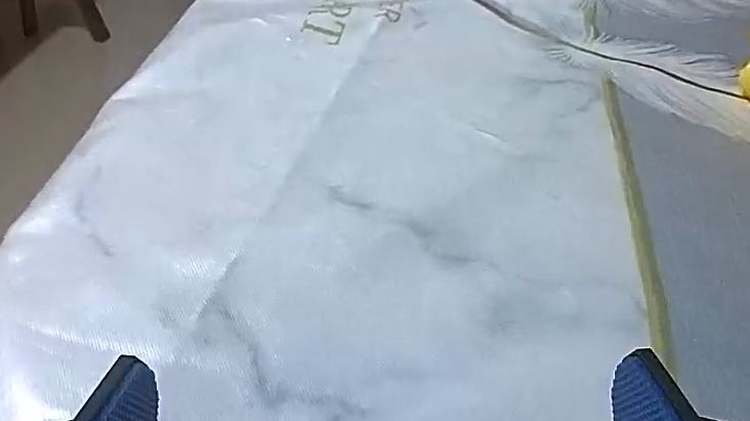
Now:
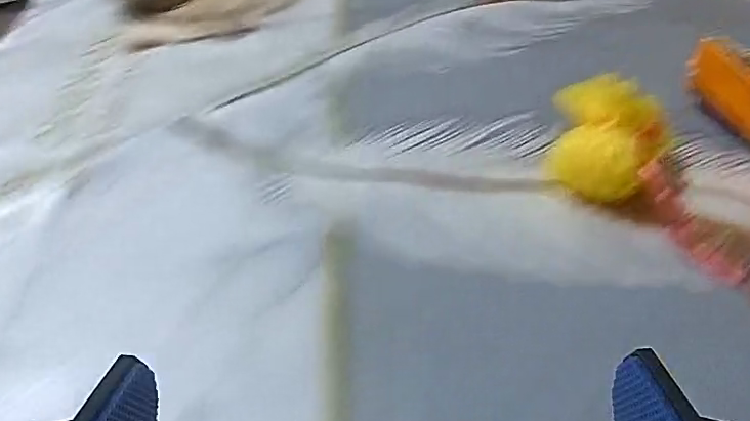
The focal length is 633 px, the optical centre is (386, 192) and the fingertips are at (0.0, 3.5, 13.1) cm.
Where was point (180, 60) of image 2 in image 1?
out of view
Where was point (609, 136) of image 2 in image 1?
out of view
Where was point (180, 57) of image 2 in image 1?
out of view
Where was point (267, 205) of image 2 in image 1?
[553, 60]
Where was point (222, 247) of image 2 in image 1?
[524, 76]
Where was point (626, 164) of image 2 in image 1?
out of view
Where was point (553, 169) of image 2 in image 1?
[742, 85]
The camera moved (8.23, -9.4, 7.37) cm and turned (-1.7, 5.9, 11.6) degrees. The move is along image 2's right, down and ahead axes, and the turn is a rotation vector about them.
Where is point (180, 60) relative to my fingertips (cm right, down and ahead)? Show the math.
Same point in image 1: out of view, so can't triangulate
Depth by eye ≈ 32.6 cm
Right of the camera ≈ -11.2 cm
Down from the camera ≈ -7.1 cm
From the fingertips = (right, down, depth) − fingertips = (-11.2, -7.1, 32.6) − (0.0, 3.5, 13.1) = (-11.2, -10.6, 19.5) cm
Between the fingers? no
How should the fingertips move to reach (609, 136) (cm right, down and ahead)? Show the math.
Same point in image 1: out of view, so can't triangulate
Depth by eye ≈ 22.1 cm
Right of the camera ≈ 8.1 cm
Down from the camera ≈ -2.0 cm
From the fingertips = (right, down, depth) − fingertips = (8.1, -2.0, 22.1) − (0.0, 3.5, 13.1) = (8.1, -5.5, 9.0) cm
Between the fingers? no
